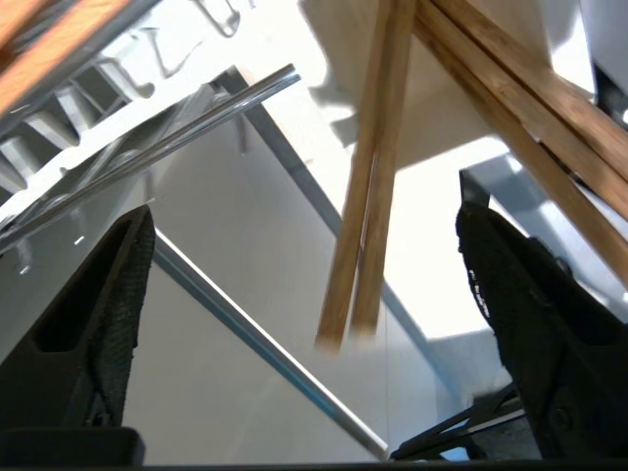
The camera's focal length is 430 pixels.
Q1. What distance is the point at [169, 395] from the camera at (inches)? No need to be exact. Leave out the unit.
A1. 16

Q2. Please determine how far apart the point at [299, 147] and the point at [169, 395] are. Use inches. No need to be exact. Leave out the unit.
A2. 23

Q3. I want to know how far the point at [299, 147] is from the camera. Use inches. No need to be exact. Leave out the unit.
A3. 34

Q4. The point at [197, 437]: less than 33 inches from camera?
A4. Yes.

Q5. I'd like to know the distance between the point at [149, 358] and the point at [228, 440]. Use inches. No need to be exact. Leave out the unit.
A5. 5

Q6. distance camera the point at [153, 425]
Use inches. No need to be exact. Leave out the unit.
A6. 14

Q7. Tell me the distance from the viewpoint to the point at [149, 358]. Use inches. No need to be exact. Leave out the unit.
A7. 15

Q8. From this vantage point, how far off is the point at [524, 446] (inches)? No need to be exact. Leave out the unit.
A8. 14

